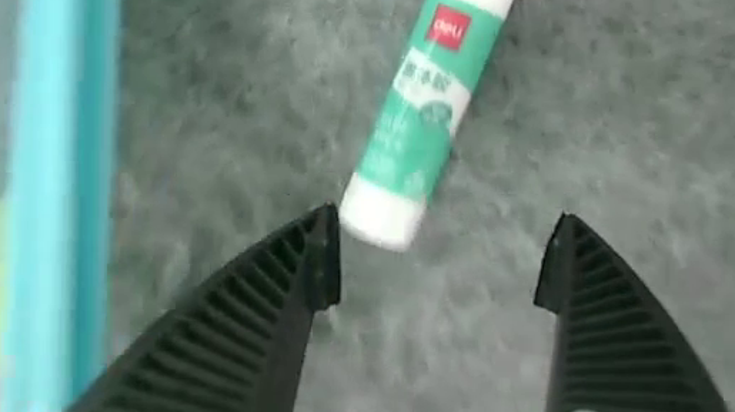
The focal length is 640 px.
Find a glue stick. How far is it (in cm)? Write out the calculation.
Location: (441, 77)
Edges: (401, 62), (472, 92)
Size in the image = sqrt((472 - 401)^2 + (92 - 62)^2) = 77 px
Real size: about 2.0 cm
Depth = focal length * real size / size in the image = 640 * 2.0 / 77 = 16.6 cm
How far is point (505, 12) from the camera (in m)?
0.166
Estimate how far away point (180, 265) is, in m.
0.185
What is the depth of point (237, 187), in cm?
18.3
